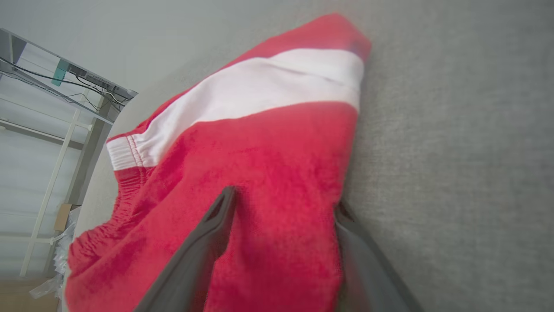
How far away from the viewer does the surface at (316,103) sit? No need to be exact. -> I'd estimate 9 centimeters.
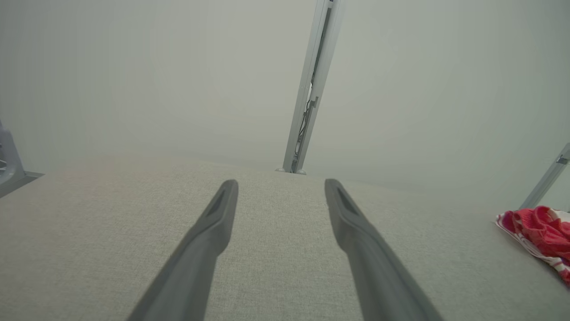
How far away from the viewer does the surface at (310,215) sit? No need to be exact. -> I'd estimate 34 centimeters.
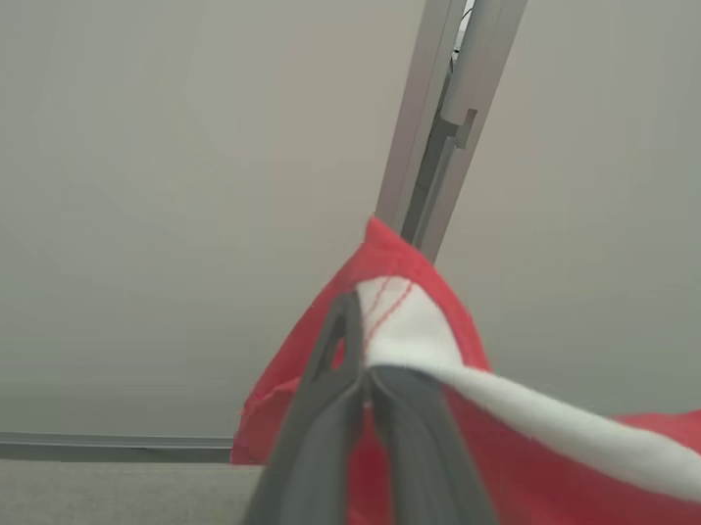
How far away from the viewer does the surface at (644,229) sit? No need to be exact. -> I'd estimate 49 centimeters.
